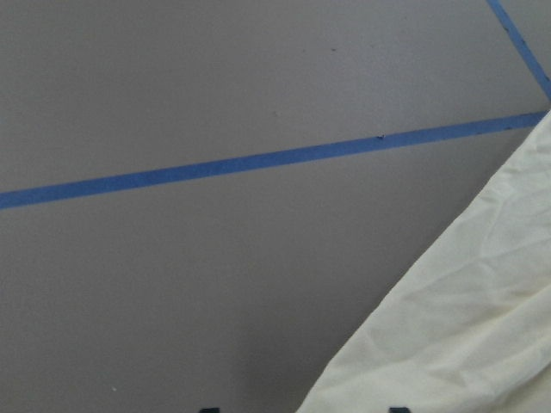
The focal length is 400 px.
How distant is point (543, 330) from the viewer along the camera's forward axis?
19.6 cm

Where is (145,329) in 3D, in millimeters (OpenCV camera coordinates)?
(-62, 58, 191)

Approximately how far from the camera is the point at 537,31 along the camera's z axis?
0.998ft

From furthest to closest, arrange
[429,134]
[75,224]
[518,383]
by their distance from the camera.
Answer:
[429,134], [75,224], [518,383]

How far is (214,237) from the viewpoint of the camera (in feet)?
0.700

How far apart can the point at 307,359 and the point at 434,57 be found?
0.224 m

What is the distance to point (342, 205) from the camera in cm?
22.7

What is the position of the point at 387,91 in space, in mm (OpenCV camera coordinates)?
(74, -78, 266)

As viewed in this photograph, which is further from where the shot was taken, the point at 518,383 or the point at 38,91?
the point at 38,91

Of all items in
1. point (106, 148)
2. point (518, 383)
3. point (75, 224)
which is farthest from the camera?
point (106, 148)

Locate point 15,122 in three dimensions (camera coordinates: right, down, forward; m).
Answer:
(-0.153, -0.051, 0.235)

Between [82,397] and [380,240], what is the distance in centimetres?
16.3

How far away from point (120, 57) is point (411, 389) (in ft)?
0.842

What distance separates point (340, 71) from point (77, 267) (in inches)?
7.91

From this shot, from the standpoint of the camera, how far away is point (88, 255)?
204 millimetres

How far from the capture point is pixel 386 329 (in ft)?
0.646

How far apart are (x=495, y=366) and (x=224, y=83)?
21.9cm

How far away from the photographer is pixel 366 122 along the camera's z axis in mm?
254

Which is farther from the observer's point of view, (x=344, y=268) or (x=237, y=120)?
(x=237, y=120)

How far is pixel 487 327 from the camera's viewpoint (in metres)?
0.199

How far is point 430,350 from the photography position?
19.2cm

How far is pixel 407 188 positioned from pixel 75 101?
0.207 metres

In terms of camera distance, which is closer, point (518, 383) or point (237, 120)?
point (518, 383)
